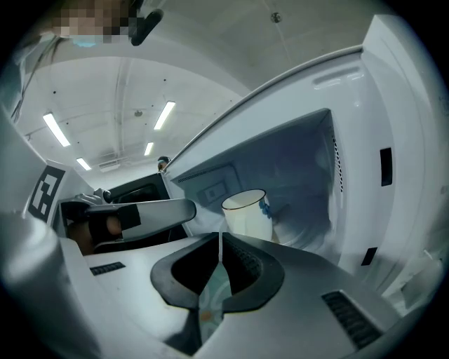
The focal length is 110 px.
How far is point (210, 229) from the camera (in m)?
0.289
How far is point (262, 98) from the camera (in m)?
0.065
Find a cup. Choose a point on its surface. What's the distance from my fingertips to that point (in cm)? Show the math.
Where the fingertips would meet: pixel (218, 228), depth ≈ 10.7 cm
Cup: pixel (248, 213), depth ≈ 13.8 cm
Forward = object depth - fingertip depth = 13.8 - 10.7 = 3.1 cm
Right of the fingertips ≈ 3.9 cm
Down from the fingertips ≈ -0.6 cm
Total distance = √(forward² + right² + down²) = √(3.1² + 3.9² + (-0.6)²) = 5.0 cm
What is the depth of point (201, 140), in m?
0.120
